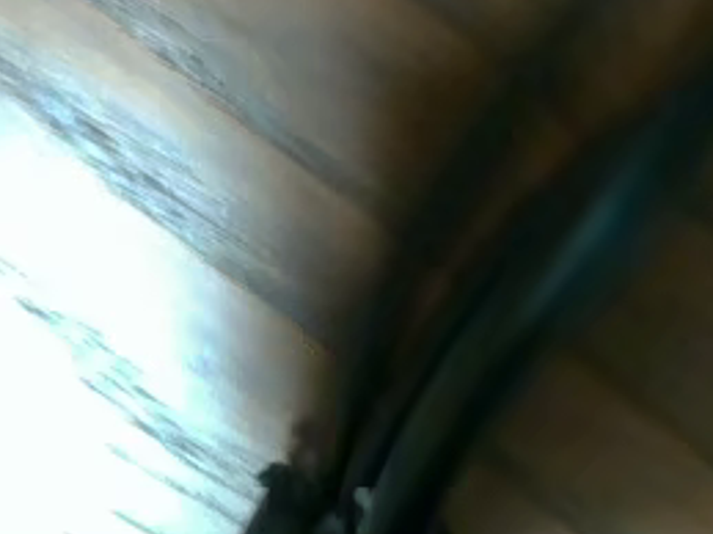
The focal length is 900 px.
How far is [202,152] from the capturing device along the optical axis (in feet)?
0.279

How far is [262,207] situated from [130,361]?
2.2 centimetres

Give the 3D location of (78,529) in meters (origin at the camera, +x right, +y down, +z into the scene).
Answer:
(-0.032, 0.030, 0.101)

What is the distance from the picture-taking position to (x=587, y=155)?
0.084m

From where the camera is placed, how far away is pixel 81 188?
0.285 feet

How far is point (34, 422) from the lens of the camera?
96 mm

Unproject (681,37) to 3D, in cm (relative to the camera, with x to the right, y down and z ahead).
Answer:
(2.9, -2.1, 8.0)

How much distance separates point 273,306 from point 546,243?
0.028 metres

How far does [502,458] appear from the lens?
9.6cm

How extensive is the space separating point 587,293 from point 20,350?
0.059 meters

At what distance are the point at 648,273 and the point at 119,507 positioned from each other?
0.203ft

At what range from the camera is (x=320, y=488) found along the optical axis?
98mm

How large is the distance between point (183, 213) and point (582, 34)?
41 mm

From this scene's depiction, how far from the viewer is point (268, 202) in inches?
3.40

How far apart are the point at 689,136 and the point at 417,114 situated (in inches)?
1.00

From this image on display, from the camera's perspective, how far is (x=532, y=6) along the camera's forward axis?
0.079 metres

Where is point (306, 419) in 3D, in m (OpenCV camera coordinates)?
(-0.005, 0.016, 0.095)

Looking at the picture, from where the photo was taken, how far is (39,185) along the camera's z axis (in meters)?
0.087
